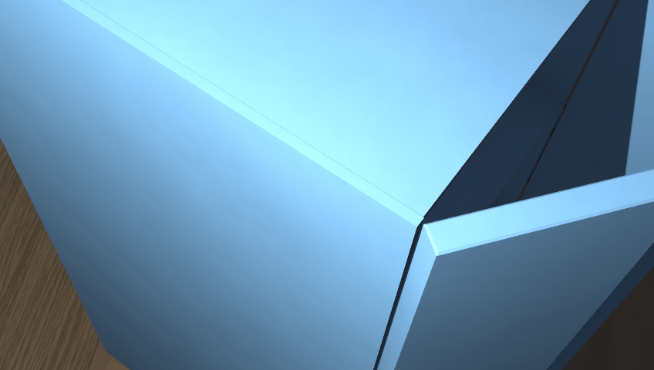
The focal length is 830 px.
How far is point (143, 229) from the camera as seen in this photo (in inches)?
20.81

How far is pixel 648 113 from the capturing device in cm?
52.5

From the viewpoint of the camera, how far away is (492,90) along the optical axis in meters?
0.35

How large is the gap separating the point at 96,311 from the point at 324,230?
1.670 ft

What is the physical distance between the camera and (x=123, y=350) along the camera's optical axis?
87.5 centimetres

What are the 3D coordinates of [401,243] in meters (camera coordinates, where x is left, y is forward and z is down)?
(-0.030, 0.330, 0.023)

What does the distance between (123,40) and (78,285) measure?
475mm

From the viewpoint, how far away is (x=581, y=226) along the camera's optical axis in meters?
0.33

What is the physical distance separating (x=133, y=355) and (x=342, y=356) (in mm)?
454

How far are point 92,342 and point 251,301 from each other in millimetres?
1509

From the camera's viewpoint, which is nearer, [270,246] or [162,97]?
[162,97]

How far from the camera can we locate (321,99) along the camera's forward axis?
343 millimetres

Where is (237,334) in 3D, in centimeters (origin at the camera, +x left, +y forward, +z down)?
(6.2, 56.8, 10.3)

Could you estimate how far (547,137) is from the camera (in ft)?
1.93

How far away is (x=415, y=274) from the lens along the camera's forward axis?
342 millimetres

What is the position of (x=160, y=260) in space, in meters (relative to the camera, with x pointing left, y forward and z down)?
(0.112, 0.554, 0.050)

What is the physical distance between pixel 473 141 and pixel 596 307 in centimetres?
14.9

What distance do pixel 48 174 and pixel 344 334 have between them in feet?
0.84

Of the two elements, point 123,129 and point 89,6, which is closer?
point 89,6

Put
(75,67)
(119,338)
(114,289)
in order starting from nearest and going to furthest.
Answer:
(75,67) → (114,289) → (119,338)

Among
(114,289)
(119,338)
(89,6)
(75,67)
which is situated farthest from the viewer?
(119,338)

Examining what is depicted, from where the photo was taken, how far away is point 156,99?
0.38m

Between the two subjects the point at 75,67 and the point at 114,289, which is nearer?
the point at 75,67
